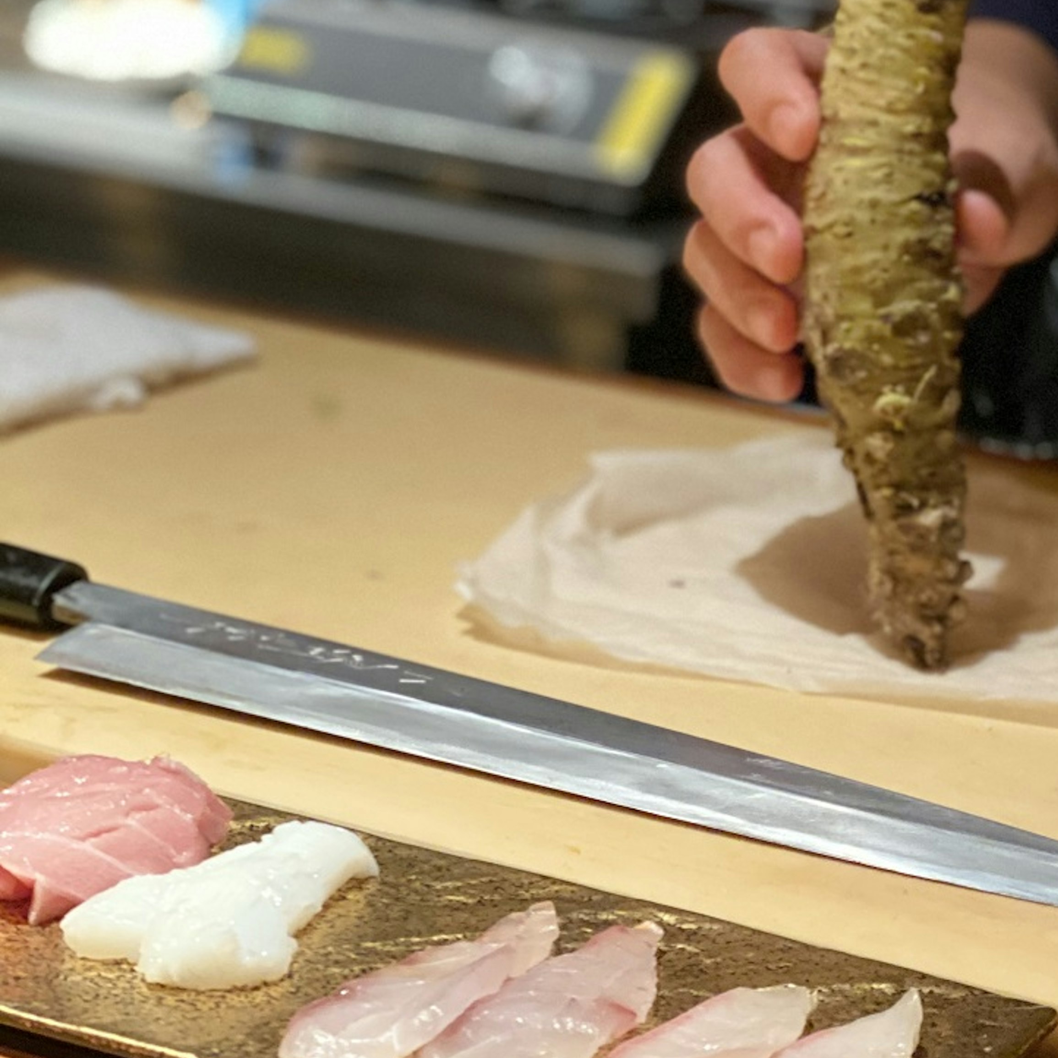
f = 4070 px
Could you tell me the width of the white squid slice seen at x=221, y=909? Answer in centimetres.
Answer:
The white squid slice seen at x=221, y=909: about 3.0 cm.
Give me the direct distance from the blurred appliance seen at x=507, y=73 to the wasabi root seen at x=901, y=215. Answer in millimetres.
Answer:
Approximately 751 mm.
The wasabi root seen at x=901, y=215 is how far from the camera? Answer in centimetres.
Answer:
The camera is 111.3 cm from the wasabi root seen at x=901, y=215.
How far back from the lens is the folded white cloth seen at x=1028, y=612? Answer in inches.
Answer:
Its depth is about 46.7 in.
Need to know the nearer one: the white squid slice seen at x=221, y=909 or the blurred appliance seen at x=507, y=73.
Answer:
the white squid slice
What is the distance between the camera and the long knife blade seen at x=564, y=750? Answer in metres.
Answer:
Depth: 1.047 m.
